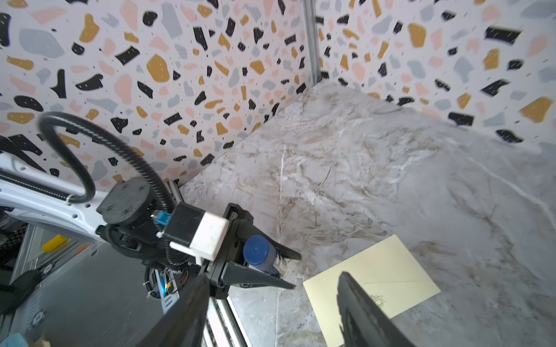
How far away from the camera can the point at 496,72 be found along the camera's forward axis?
1.415 feet

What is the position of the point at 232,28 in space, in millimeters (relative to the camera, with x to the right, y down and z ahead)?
(-130, -418, 607)

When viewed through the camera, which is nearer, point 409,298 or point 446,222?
point 409,298

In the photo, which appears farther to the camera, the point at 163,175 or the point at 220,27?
the point at 163,175

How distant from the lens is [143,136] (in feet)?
1.995

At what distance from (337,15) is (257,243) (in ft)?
2.462

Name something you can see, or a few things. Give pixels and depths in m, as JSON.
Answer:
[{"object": "pale cream envelope", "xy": [388, 267], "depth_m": 0.384}, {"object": "blue-capped glue stick", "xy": [261, 255], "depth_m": 0.175}]

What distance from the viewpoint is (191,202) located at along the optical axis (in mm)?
627

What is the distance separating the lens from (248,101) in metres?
0.759

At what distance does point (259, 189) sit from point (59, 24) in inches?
22.28

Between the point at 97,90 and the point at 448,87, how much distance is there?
0.918m

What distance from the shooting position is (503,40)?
398mm

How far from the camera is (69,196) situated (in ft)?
0.901

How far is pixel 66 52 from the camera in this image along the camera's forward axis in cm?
44.1

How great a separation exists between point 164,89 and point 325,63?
0.617 metres

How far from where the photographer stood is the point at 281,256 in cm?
23.1

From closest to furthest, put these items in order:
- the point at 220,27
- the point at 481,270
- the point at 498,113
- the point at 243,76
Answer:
the point at 481,270 → the point at 498,113 → the point at 220,27 → the point at 243,76

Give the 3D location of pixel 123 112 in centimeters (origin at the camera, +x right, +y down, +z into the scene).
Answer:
(-42.6, -15.6, 55.1)
